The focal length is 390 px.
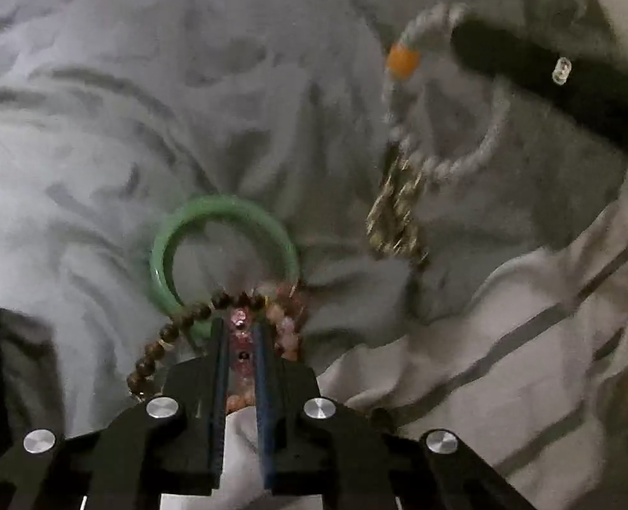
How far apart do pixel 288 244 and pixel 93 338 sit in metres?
0.11

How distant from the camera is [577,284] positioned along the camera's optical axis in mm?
252

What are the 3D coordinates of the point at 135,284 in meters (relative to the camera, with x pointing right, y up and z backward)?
(-0.082, -0.014, -0.169)

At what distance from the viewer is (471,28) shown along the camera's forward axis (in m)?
0.11

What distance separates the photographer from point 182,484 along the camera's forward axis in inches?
2.55

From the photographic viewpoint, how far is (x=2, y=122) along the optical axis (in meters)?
0.19

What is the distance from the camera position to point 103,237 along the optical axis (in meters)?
0.17

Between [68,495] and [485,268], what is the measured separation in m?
0.21

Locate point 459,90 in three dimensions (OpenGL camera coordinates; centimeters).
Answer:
(13.0, 13.8, -30.2)

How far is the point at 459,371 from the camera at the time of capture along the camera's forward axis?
184 mm

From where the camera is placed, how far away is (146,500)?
0.05 m

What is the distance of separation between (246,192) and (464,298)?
13.3cm

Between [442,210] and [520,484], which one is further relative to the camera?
[442,210]

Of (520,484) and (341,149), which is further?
(341,149)

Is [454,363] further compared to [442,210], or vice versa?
[442,210]

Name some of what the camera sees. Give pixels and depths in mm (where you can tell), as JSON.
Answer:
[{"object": "grey beaded bracelet", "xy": [450, 124]}, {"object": "pink beaded bracelet", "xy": [285, 321]}, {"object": "green jade bangle", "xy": [224, 251]}, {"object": "grey duvet", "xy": [24, 124], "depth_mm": 196}, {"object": "brown bead bracelet", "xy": [177, 333]}]

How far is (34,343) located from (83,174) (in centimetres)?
9.9

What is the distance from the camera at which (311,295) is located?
196mm
